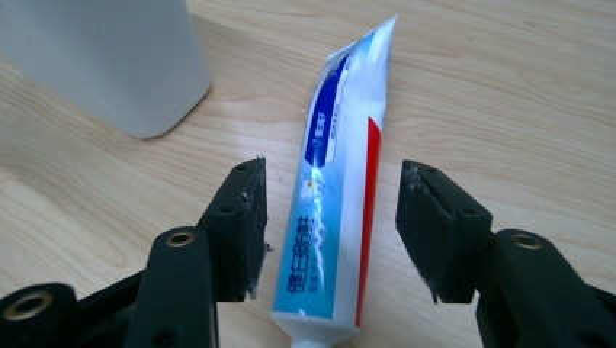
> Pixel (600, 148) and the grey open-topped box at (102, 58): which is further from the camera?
That would be pixel (600, 148).
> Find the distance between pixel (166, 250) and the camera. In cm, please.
6.5 cm, roughly.
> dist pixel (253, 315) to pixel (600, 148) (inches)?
They're about 8.9 in apart.
